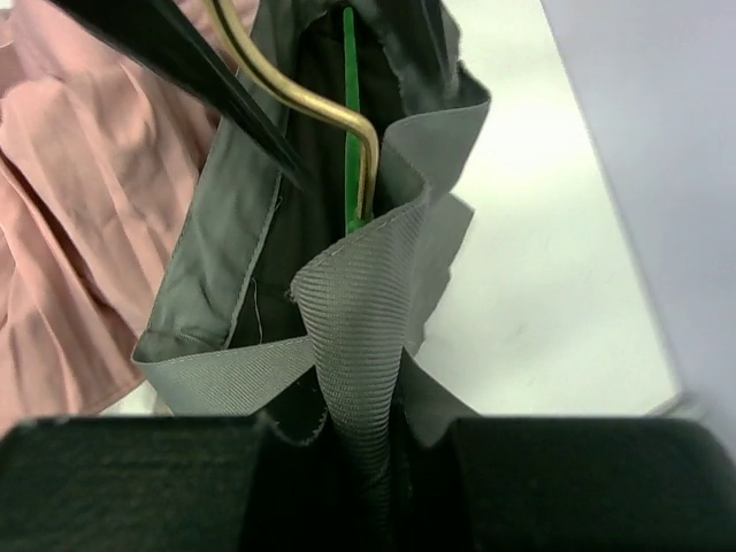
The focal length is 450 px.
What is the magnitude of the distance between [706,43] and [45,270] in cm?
58.4

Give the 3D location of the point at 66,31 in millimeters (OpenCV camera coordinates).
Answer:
(-124, -101, 181)

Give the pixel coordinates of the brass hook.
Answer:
(294, 91)

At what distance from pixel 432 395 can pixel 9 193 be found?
22.9 centimetres

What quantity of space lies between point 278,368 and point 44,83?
14.4 cm

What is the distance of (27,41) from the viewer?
0.649ft

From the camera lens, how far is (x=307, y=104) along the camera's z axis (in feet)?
0.353

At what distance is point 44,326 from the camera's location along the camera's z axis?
217 millimetres

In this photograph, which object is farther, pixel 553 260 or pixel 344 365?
pixel 553 260

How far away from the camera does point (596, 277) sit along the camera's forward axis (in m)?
0.598

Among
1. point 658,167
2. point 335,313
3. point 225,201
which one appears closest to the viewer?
point 335,313

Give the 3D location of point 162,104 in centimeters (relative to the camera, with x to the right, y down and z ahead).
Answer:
(-8.7, -7.3, 18.4)

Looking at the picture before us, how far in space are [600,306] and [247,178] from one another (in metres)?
0.534

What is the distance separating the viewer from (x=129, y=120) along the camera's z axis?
18.0 cm

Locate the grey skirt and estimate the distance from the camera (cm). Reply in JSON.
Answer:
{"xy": [358, 345], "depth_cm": 8.7}

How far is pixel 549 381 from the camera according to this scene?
1.866 feet

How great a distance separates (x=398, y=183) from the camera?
120 mm

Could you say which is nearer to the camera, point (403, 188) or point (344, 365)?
point (344, 365)

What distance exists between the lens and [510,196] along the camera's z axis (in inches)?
22.50
